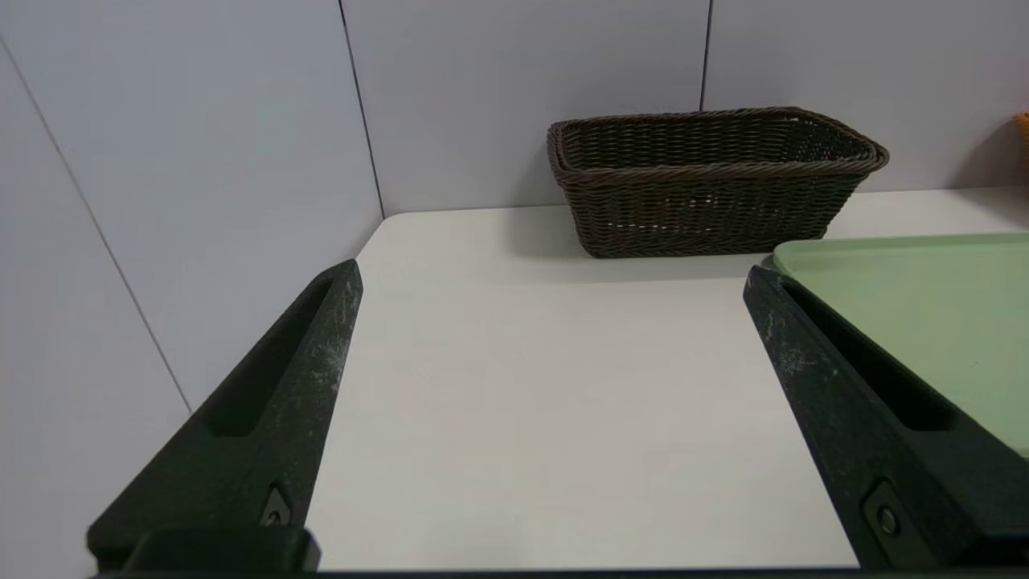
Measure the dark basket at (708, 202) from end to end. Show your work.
Physical size ≈ 25.8 cm
Endpoints: (563, 190), (870, 174)
Size in pixels = √((870 - 563)² + (190 - 174)²) = 307 px
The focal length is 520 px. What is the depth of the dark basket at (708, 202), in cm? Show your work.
Distance = focal length · physical size / size in pixels = 520 · 25.8 / 307 = 43.7 cm
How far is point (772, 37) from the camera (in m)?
0.554
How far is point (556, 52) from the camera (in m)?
0.576
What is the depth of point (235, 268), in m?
0.382
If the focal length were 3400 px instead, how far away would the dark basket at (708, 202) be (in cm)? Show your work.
Distance = focal length · physical size / size in pixels = 3400 · 25.8 / 307 = 285.7 cm
